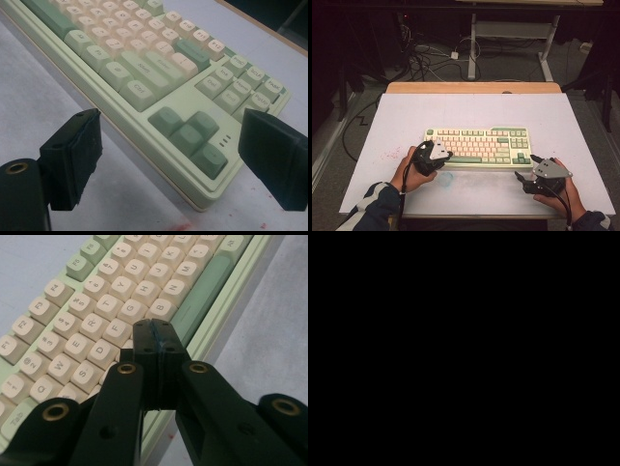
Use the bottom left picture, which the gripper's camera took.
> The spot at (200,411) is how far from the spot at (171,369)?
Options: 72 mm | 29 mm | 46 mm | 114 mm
29 mm
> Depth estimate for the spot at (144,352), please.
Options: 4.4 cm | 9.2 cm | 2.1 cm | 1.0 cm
9.2 cm
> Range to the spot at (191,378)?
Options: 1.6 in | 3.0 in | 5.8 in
3.0 in
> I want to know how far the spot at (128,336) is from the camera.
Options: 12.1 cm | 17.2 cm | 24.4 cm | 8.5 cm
17.2 cm
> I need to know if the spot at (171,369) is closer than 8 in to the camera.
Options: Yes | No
Yes
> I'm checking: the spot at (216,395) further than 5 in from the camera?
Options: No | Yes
No
